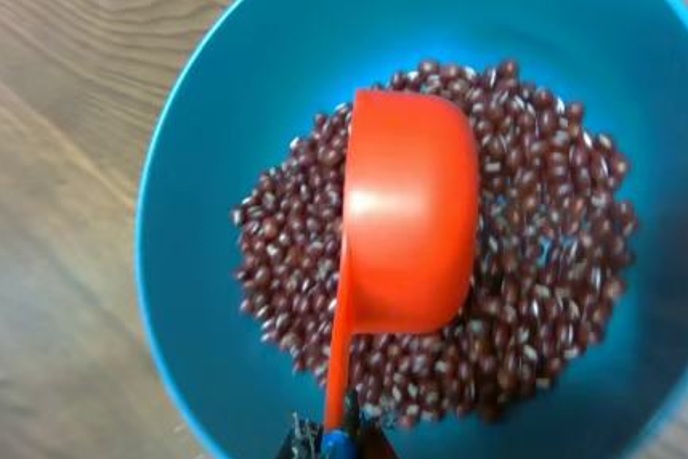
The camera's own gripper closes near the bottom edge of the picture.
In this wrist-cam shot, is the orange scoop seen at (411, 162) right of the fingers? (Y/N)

Y

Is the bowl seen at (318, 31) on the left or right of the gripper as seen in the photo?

Going by the photo, left.

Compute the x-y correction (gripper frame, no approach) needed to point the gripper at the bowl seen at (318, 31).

To center the bowl seen at (318, 31) on the tool axis, the gripper moves 1.2 cm left and 6.8 cm up.

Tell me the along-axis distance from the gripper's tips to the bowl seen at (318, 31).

About 12.4 cm, forward only.

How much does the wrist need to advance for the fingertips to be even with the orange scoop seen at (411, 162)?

The orange scoop seen at (411, 162) is 3.7 cm ahead.

